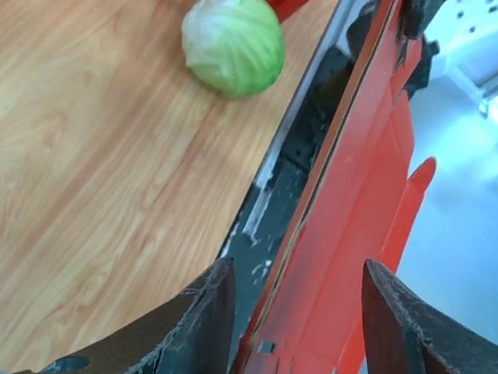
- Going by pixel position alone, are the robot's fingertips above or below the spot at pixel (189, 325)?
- above
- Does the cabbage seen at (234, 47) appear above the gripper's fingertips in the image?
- yes
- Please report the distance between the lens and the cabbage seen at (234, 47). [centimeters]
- 43.3 centimeters
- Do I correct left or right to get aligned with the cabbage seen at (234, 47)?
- left
